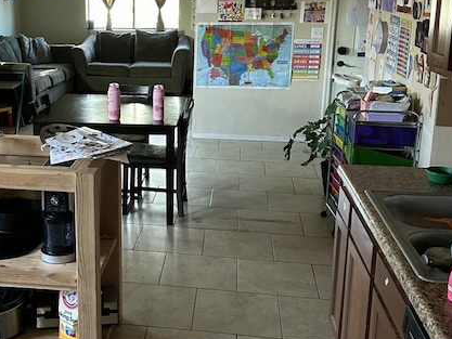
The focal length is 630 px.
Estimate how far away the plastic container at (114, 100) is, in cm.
432.8
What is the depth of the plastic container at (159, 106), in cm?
431.2
